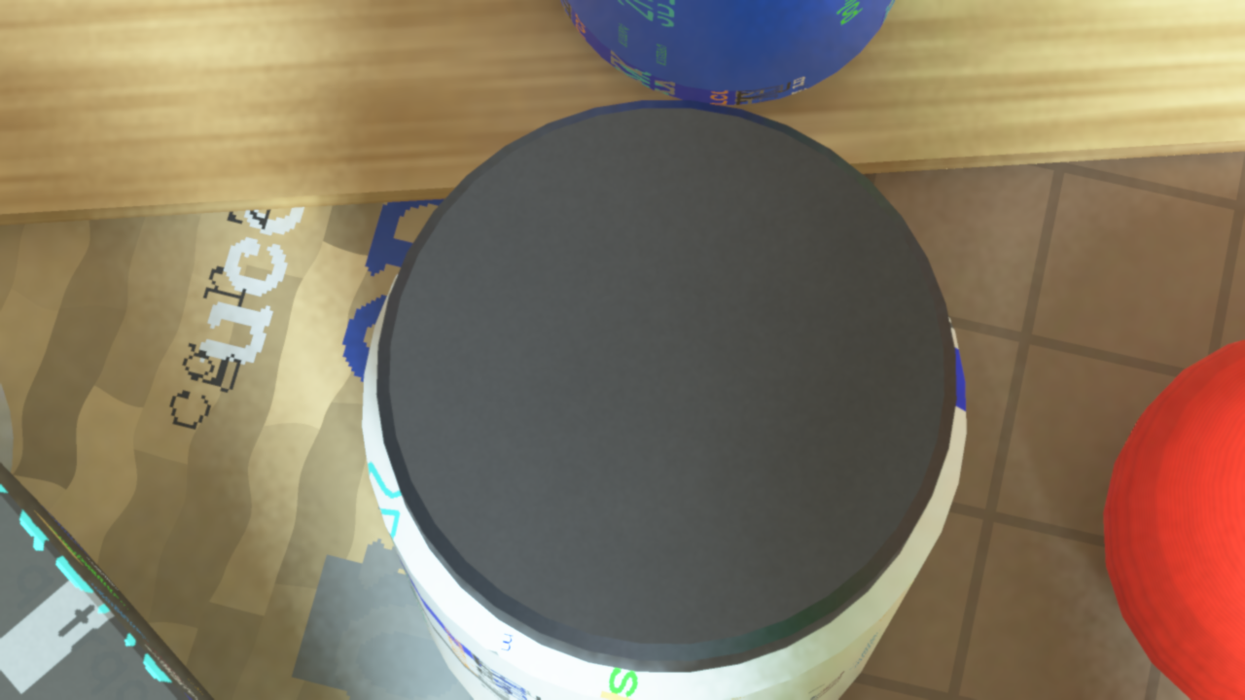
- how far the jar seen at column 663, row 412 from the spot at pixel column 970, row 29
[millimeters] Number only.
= 163
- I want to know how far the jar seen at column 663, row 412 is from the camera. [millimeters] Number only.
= 381
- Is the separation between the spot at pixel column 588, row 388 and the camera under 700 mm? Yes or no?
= yes
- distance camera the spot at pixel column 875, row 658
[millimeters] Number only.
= 494
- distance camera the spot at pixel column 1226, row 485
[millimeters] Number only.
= 441
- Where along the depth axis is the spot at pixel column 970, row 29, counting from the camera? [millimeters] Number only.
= 516
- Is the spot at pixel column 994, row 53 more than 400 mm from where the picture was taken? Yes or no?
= yes
